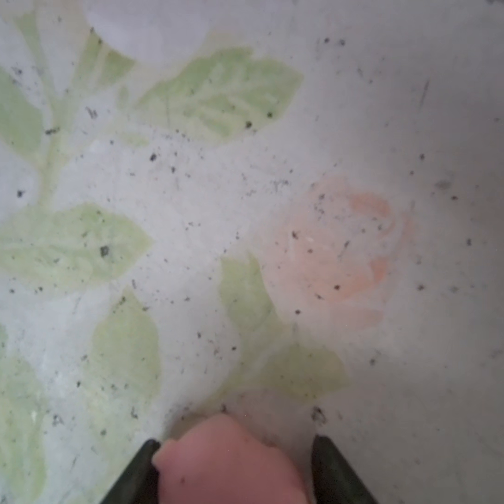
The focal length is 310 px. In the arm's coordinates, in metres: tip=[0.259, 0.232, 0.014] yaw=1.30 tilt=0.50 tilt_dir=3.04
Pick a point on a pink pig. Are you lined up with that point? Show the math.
Pink pig: at (234, 484)
Going straight down, the gripper lands at: (232, 455)
Offset right in the image ≈ 0.002 m
Offset up in the image ≈ 0.001 m
Image right, in the arm's axes = (cos(yaw), sin(yaw)) = (cos(1.30), sin(1.30)) = (0.267, 0.964)
Image up, in the arm's axes = (-sin(yaw), cos(yaw)) = (-0.964, 0.267)
Move = offset right × image right + offset up × image up = 0.002 × (0.267, 0.964) + 0.001 × (-0.964, 0.267) = (0.000, 0.002) m
New position = tip + move = (0.259, 0.232) + (0.000, 0.002) = (0.259, 0.234) m
Distance to move = √(0.000² + 0.002²) = 0.002 m
Lined up (within 0.02 m)? 0.002 < 0.02, so yes
